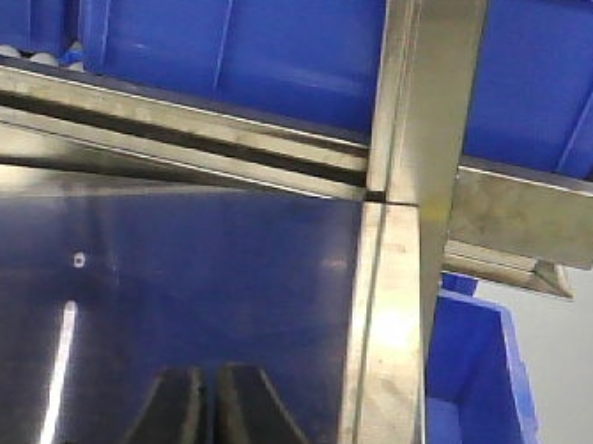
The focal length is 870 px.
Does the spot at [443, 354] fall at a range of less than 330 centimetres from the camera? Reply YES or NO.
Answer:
YES.
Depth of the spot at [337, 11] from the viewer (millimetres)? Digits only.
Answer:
690
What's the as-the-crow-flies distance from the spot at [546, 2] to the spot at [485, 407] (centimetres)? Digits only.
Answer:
74.7
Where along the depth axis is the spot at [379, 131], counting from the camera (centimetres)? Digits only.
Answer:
64.2
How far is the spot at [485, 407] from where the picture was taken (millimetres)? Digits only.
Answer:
1276
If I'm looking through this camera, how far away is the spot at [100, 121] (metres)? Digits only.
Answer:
0.712
